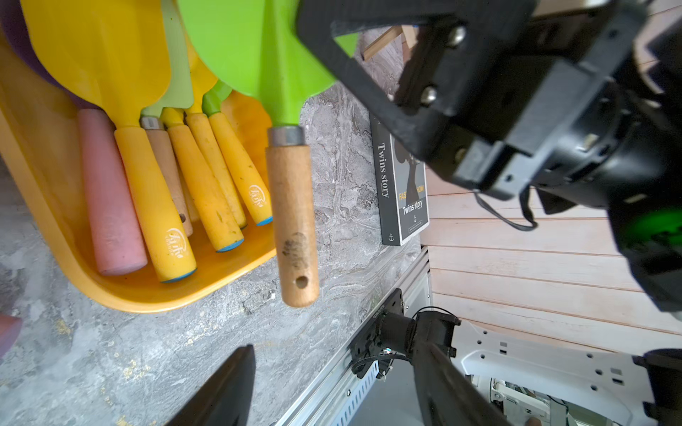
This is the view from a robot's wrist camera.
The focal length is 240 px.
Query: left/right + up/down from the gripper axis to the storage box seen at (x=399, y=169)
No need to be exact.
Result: 125 millimetres to the right / 43 millimetres down.
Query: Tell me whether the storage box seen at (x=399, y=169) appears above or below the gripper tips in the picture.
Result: Above.
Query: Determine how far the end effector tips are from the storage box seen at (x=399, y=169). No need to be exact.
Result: Approximately 412 millimetres.
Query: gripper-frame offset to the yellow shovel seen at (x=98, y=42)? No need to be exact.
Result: 133 millimetres to the left / 110 millimetres up / 100 millimetres forward.
